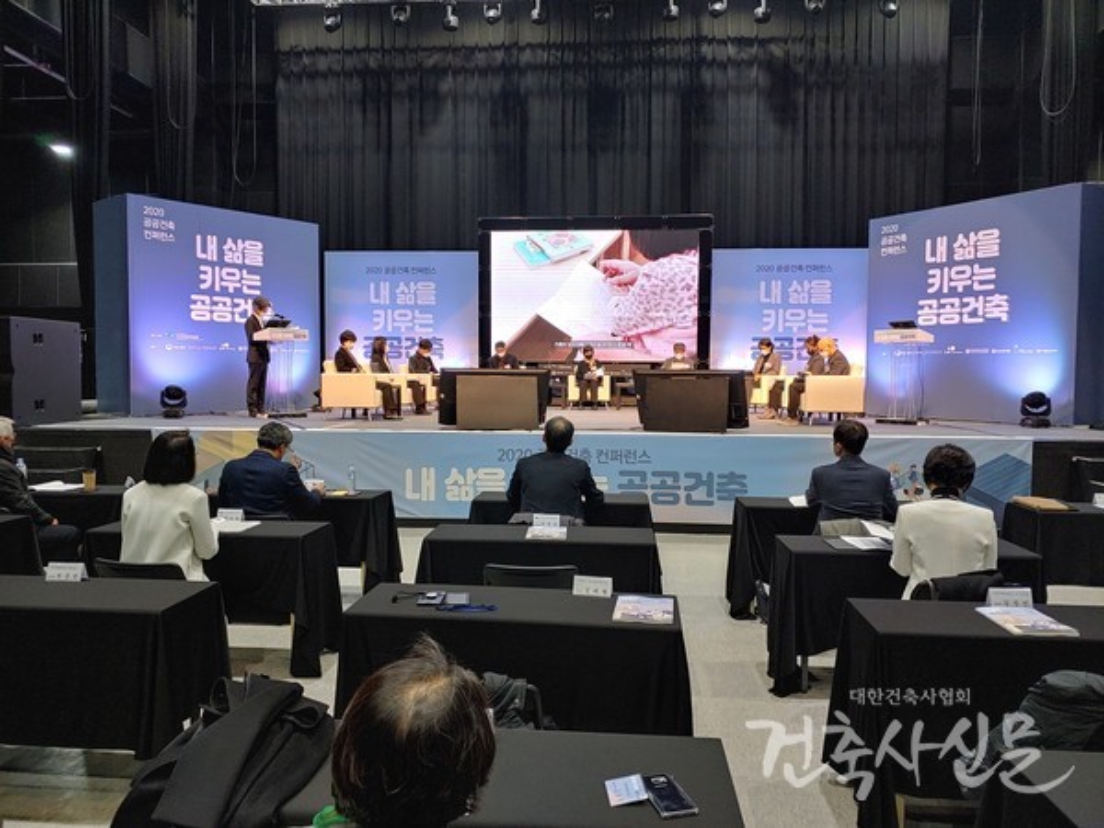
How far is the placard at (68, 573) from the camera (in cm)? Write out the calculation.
Opposite edges: (44, 572), (86, 572)
Actual size ≈ 17.8 cm
Size in the image = 86 - 44 = 42 px
Focal length ≈ 800 px
Depth = focal length · actual size / size in the image = 800 · 17.8 / 42 = 339.0 cm
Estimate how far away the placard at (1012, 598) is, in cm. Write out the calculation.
Opposite edges: (986, 595), (1033, 597)
Actual size ≈ 18.4 cm
Size in the image = √((1033 - 986)² + (597 - 595)²) = 47 px
Depth = focal length · actual size / size in the image = 800 · 18.4 / 47 = 313.2 cm
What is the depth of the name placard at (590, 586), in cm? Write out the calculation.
Opposite edges: (572, 584), (613, 588)
Actual size ≈ 16.7 cm
Size in the image = √((613 - 572)² + (588 - 584)²) = 41 px
Depth = focal length · actual size / size in the image = 800 · 16.7 / 41 = 325.9 cm
